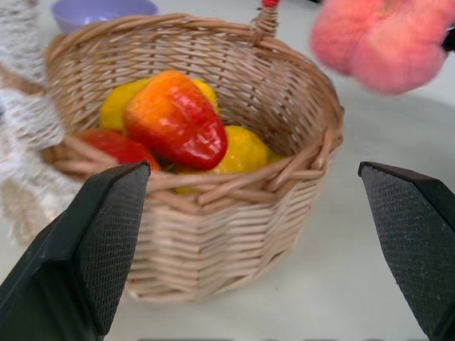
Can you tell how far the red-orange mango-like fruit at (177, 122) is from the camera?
Approximately 7.7 in.

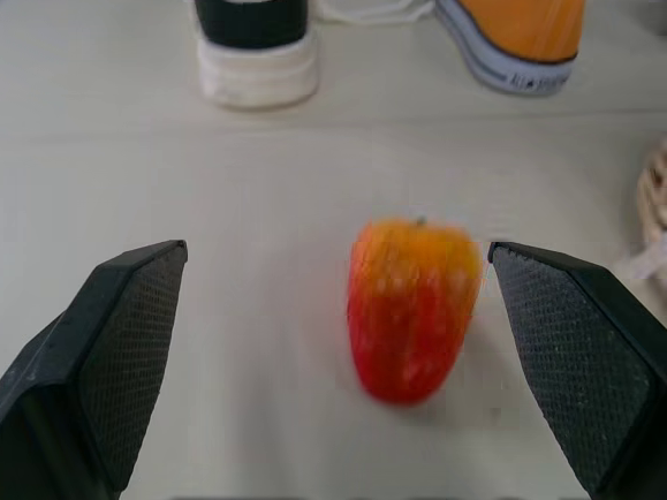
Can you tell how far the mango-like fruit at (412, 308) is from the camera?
Approximately 6.1 in.

